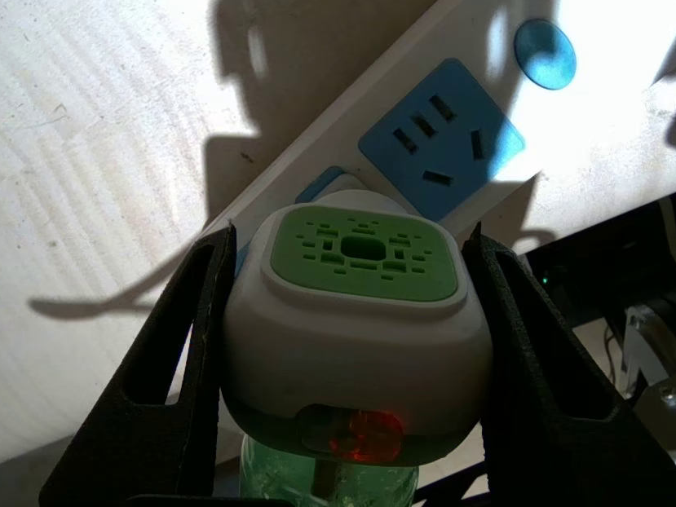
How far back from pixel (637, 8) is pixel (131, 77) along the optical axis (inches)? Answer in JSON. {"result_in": 1.7}
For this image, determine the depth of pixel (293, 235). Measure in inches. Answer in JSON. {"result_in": 3.7}
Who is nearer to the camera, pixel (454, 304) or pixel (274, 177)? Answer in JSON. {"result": "pixel (454, 304)"}
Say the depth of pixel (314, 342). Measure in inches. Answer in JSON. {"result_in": 3.1}
